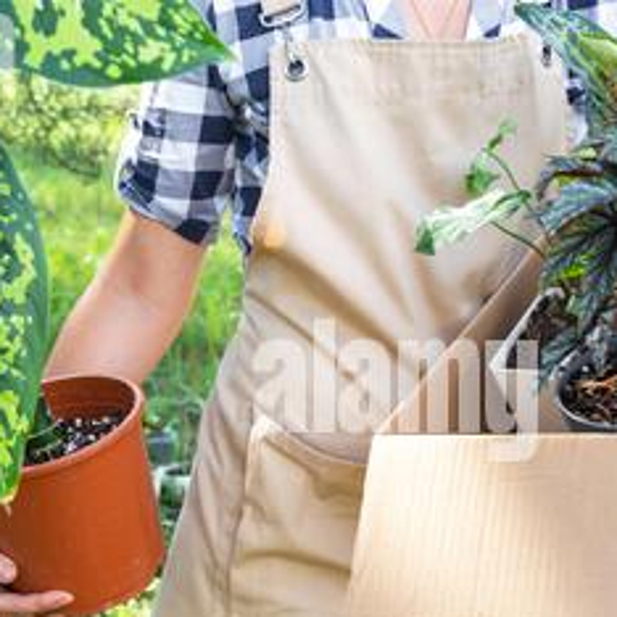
What's the camera's distance to the cardboard box? 1.96 m
Can you tell how much farther the camera is from the terracotta pot seen at column 85, row 507 than from the surface at column 30, row 11? 0.32 m
What distance separates the surface at column 191, row 549 from the camera? 2.42 m
How far is the terracotta pot seen at column 85, row 507 from the cardboard box seen at column 607, row 494? 0.51 m
Distance of the surface at column 499, row 122 from the lens? 2.29 m
Tell me the distance between the camera and the surface at column 452, row 61. 2.28 m
